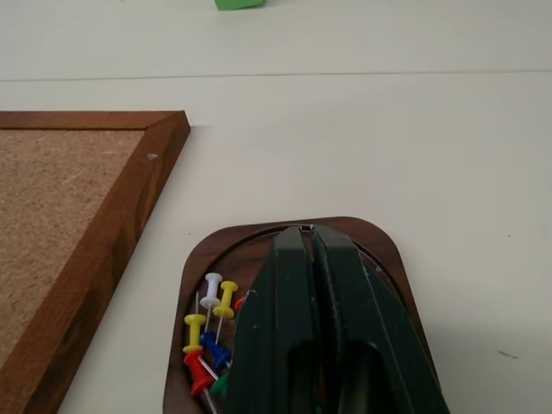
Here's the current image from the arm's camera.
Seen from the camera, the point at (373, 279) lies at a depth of 6.9 cm.
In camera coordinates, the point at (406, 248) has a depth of 15.8 cm.
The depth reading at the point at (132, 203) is 16.9 cm.
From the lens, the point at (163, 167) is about 19.2 cm away.
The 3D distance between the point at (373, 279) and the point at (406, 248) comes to 9.8 cm.
